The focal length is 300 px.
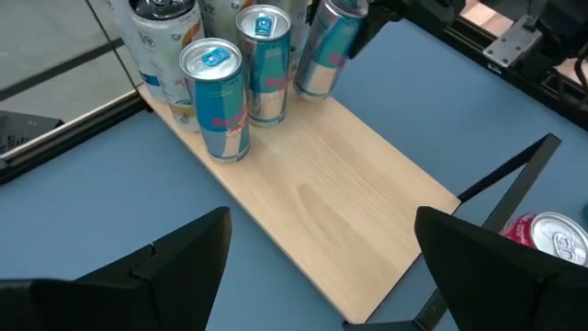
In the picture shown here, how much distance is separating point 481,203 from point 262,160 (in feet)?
1.023

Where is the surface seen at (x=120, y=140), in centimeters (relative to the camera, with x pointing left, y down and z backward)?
(24.5, -3.9, -41.2)

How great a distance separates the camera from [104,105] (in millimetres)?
423

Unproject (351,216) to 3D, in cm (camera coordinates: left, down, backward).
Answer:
(-6.3, 5.5, -33.9)

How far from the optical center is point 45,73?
4.755 ft

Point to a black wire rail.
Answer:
(514, 179)

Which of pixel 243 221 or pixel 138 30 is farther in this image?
pixel 243 221

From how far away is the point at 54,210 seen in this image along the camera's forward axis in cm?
35.2

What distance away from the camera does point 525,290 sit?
6.1 centimetres

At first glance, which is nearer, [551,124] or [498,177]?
[498,177]

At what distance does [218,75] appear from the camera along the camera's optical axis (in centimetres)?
24.7

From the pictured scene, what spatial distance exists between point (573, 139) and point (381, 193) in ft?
1.287

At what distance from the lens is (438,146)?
18.05 inches

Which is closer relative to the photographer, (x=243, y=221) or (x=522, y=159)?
(x=522, y=159)

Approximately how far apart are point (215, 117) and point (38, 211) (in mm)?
259

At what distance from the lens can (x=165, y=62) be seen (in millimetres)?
279

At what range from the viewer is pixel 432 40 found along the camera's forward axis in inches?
23.44

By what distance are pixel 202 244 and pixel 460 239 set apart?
70mm
